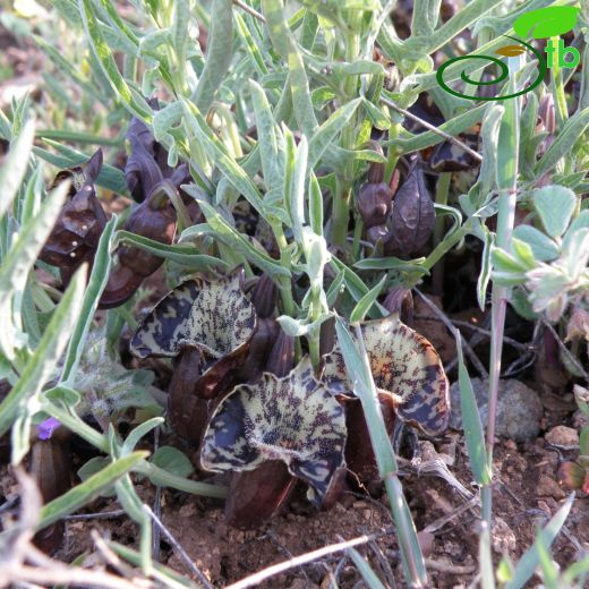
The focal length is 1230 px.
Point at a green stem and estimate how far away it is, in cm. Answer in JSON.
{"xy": [348, 136], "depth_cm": 26.1}
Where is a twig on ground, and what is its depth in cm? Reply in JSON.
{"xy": [433, 129], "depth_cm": 25.7}
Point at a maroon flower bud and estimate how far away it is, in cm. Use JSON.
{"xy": [51, 480], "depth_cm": 24.4}
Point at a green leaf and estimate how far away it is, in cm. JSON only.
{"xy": [88, 301], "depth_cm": 23.8}
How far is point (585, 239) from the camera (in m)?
0.202
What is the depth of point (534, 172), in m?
0.257
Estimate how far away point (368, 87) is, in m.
0.256
